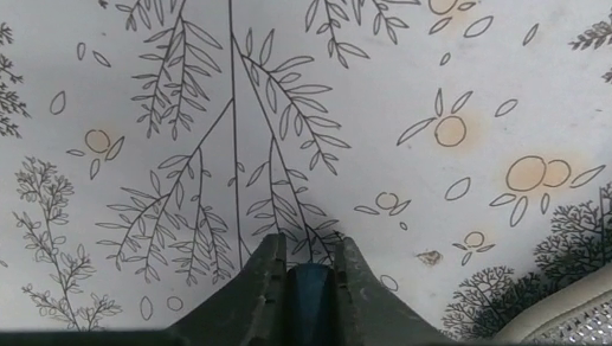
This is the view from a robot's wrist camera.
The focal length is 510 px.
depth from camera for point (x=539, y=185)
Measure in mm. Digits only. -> 135
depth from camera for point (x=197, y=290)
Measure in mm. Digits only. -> 170
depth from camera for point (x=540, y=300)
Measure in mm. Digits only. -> 155
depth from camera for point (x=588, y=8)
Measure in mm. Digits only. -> 112
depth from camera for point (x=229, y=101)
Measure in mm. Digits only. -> 134
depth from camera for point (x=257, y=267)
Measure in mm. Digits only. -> 113
